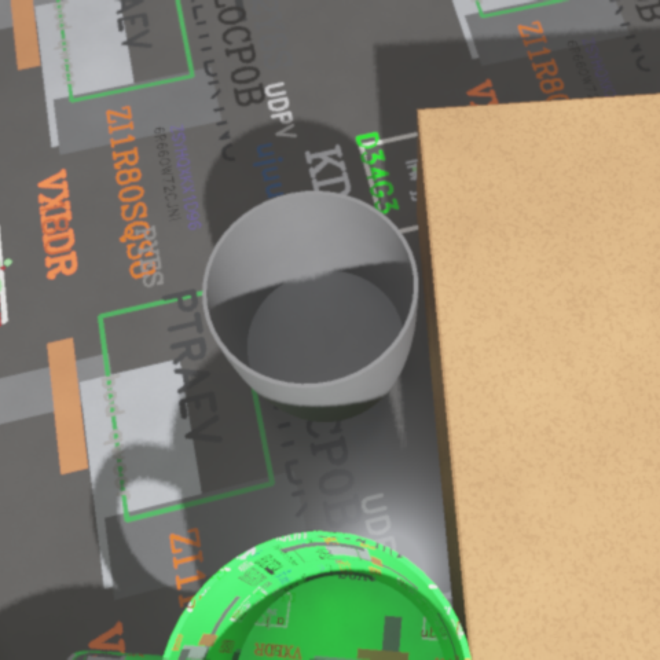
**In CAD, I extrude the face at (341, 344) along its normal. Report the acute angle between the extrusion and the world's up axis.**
0 deg

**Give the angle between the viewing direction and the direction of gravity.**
22 deg

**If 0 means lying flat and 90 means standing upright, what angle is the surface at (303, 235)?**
86 deg

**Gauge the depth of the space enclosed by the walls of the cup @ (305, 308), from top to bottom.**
2.1 inches

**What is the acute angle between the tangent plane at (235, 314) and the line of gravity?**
6 deg

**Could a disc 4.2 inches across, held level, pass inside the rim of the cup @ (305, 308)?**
nope

